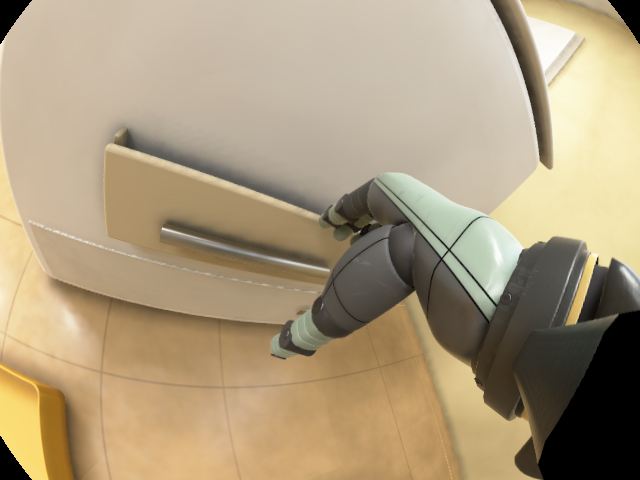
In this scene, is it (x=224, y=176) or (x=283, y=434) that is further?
(x=283, y=434)

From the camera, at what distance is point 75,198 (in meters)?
0.172

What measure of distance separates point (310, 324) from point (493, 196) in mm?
468

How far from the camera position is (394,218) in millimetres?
105

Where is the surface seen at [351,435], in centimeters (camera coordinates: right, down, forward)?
(9.8, 60.6, 51.1)

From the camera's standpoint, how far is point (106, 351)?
295 millimetres

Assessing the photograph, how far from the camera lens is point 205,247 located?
236 mm

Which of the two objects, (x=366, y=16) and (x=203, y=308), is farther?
(x=203, y=308)

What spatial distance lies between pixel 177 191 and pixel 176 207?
22 millimetres

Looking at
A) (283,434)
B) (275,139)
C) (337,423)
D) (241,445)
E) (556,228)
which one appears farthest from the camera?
(556,228)

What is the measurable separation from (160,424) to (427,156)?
2.299 ft

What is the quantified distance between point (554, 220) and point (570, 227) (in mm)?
91

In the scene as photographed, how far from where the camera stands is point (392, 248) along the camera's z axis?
0.090 meters

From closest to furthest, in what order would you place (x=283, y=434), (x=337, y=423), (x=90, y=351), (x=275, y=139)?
1. (x=275, y=139)
2. (x=90, y=351)
3. (x=283, y=434)
4. (x=337, y=423)

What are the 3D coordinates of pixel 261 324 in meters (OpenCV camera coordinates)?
(-0.172, 0.248, 0.618)

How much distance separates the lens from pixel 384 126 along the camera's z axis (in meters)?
0.225

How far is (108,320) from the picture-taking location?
33.8 cm

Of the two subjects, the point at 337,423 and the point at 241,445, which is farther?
the point at 337,423

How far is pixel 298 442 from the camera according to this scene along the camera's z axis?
1.394 feet

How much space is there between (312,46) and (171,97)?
136 millimetres

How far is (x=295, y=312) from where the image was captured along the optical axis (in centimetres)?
56.3

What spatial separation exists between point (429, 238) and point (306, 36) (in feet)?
0.628

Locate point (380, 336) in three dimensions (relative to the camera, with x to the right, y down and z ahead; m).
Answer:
(0.263, 0.419, 0.896)
